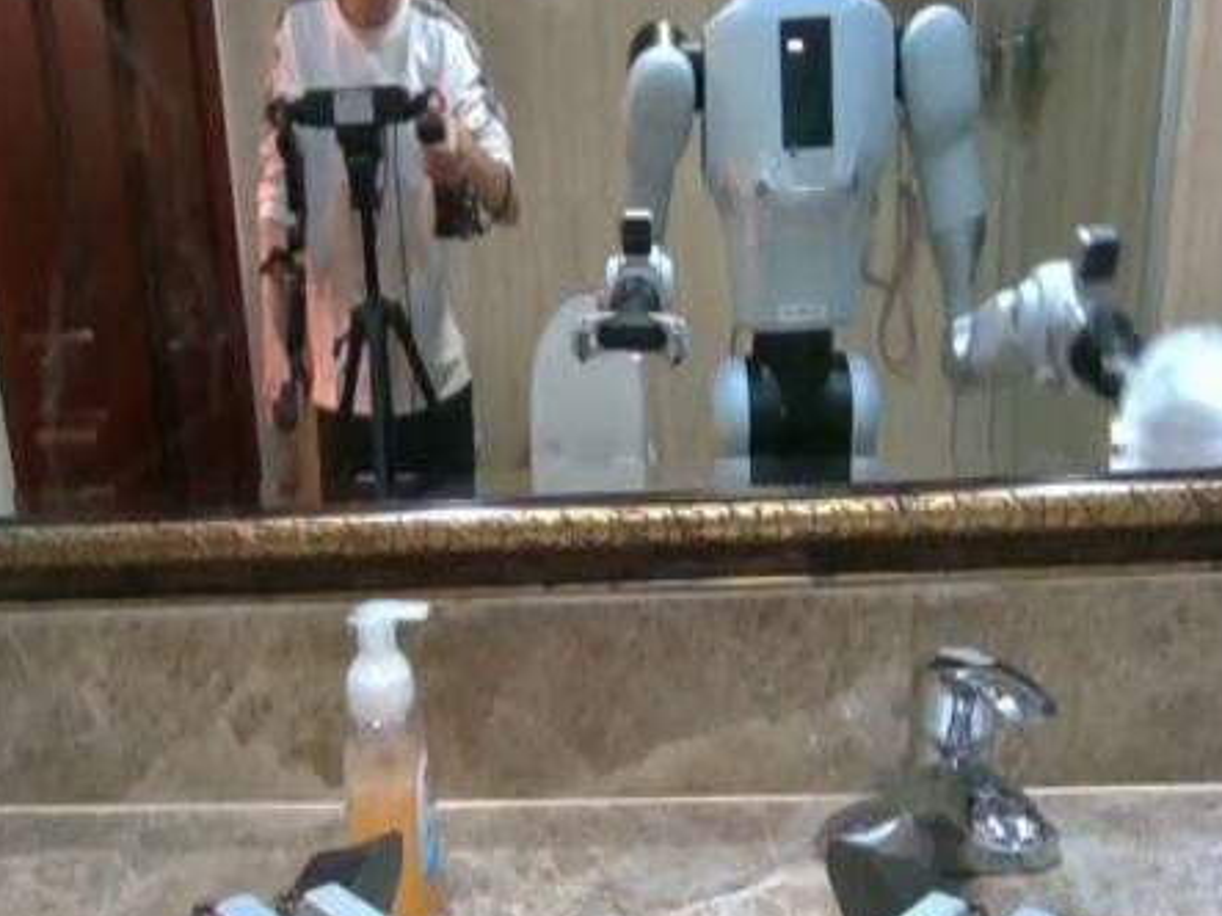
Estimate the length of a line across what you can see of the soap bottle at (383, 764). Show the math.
Actual size: about 4.9 cm
Opposite edges: (347, 766), (427, 762)
Size in the image = sqrt((427 - 347)^2 + (766 - 762)^2) = 80 px
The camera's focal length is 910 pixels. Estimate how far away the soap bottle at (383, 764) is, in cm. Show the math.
Distance = focal length * actual size / size in the image = 910 * 4.9 / 80 = 55.7 cm
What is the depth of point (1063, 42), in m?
2.525
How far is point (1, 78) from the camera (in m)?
1.705
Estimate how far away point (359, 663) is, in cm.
55.8
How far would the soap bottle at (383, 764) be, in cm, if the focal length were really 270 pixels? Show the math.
Distance = focal length * actual size / size in the image = 270 * 4.9 / 80 = 16.5 cm
